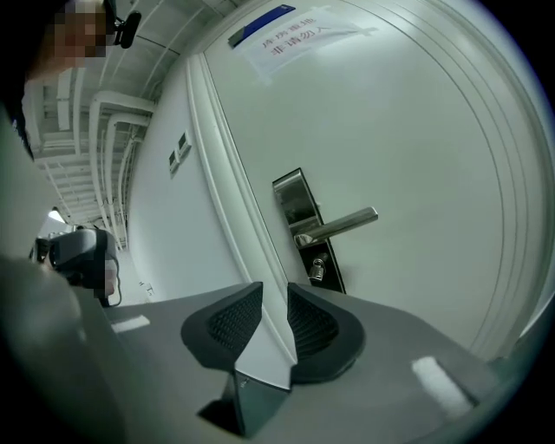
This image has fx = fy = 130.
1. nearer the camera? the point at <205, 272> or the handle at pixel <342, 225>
the handle at pixel <342, 225>
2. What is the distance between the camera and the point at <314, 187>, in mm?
252 millimetres
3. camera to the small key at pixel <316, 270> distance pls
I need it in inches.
10 inches
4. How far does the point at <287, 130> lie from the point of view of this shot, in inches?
10 inches
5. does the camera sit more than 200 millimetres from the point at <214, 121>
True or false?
true
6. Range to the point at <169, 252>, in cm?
65 centimetres
